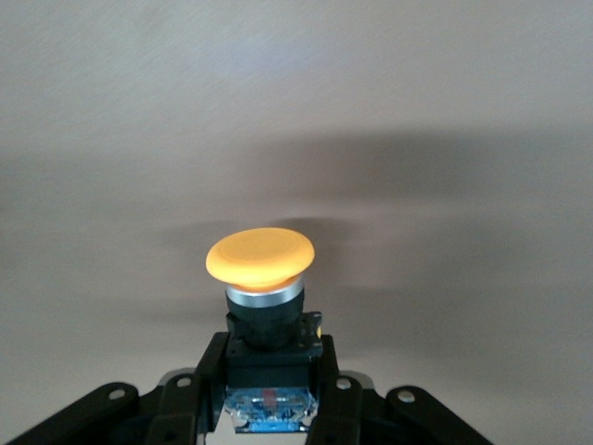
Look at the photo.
depth of the orange cap at pixel (259, 257) - 12.4 centimetres
the spot at pixel (378, 118) observed depth - 16.3 centimetres
the spot at pixel (181, 96) ↔ the spot at pixel (132, 171) distance - 4.4 centimetres
lens-to-spot at pixel (62, 265) distance - 19.4 centimetres
the spot at pixel (384, 275) depth from viewpoint - 18.8 centimetres
depth at the spot at pixel (181, 96) - 16.3 centimetres
the spot at pixel (132, 171) range from camera - 17.5 centimetres
